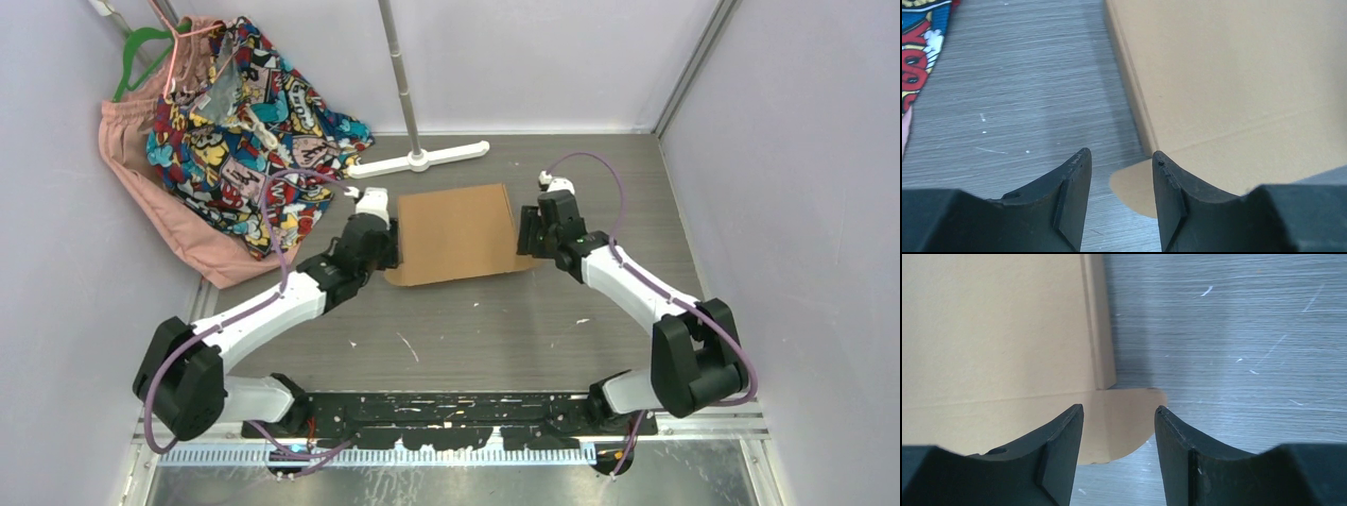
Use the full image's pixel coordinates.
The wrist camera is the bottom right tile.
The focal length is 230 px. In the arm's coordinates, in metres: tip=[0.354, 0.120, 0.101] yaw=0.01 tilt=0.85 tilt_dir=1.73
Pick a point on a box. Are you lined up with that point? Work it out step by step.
Box: pixel (997, 332)
Spot straight below the gripper: (1124, 404)
Gap right in the picture ≈ -0.103 m
Gap up in the picture ≈ 0.058 m
Picture right, in the arm's axes = (cos(yaw), sin(yaw)) = (cos(0.01), sin(0.01)) = (1.000, 0.010)
Picture up, in the arm's axes = (-sin(yaw), cos(yaw)) = (-0.010, 1.000)
Move = gap right * picture right + gap up * picture up = -0.103 * (1.000, 0.010) + 0.058 * (-0.010, 1.000) = (-0.104, 0.057) m
Goal = tip + move = (0.354, 0.120) + (-0.104, 0.057) = (0.250, 0.177) m
Distance to move = sqrt((-0.104)^2 + 0.057^2) = 0.119 m
Lined up (within 0.02 m)? 0.119 >= 0.02, so no
